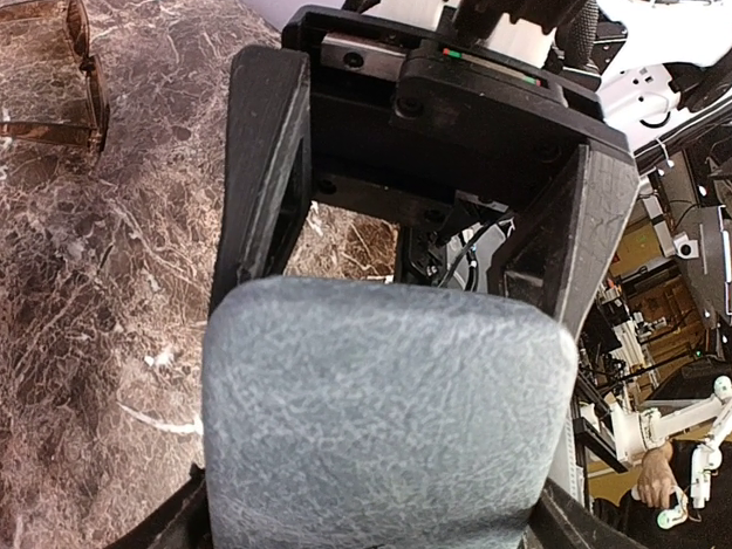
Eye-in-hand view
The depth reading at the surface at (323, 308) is 6.0 centimetres.
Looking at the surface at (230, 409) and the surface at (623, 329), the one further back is the surface at (623, 329).
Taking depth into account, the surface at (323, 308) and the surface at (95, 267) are 19.5 centimetres apart.
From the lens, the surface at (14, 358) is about 13.8 centimetres away.
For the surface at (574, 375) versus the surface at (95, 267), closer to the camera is the surface at (574, 375).
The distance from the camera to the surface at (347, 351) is 6.0 centimetres.
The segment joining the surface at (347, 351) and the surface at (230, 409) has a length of 2.1 centimetres.
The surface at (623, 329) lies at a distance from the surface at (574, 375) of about 462.6 centimetres.
